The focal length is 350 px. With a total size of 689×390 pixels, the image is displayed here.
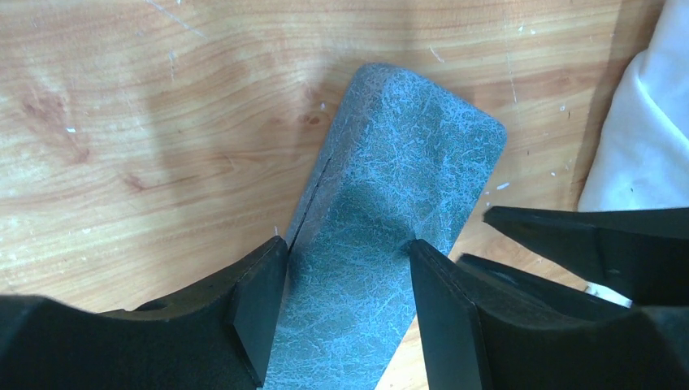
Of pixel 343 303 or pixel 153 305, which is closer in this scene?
pixel 153 305

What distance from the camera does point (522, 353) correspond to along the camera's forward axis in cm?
5.3

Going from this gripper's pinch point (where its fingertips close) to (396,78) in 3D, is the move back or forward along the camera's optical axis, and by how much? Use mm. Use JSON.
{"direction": "back", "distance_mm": 27}

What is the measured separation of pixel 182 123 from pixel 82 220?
54 millimetres

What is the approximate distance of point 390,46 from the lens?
15.0cm

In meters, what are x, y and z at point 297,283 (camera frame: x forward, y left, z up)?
(0.140, 0.021, -0.034)

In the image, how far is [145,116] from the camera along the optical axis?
128 millimetres

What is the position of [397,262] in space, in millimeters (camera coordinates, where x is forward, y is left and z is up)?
(150, -20, -27)

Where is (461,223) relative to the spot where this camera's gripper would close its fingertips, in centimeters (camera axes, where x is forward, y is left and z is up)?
(0.4, -4.9, 0.8)

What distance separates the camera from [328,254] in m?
0.138

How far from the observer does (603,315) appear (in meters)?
0.117

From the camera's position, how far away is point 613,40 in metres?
0.190

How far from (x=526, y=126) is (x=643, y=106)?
0.199ft

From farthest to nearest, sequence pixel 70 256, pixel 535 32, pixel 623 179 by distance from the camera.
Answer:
pixel 623 179 > pixel 535 32 > pixel 70 256

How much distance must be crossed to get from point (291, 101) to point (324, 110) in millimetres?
15

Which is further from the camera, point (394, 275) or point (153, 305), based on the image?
point (394, 275)

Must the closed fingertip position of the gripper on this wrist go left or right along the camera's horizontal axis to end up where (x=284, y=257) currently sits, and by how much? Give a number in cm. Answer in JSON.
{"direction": "left", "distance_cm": 2.5}

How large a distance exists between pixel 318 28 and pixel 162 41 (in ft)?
0.185

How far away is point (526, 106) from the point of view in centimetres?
18.7

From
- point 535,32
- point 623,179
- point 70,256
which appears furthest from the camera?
point 623,179

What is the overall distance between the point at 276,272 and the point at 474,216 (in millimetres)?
129

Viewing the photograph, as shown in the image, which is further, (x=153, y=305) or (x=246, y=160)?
(x=246, y=160)

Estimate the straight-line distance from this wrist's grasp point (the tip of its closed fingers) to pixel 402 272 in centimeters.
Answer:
2.7

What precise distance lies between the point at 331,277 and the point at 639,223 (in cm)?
11.9

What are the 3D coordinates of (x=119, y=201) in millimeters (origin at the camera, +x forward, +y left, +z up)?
(136, 91, -1)

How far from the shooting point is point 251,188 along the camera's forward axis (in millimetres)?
153

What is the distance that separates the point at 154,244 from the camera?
0.148m
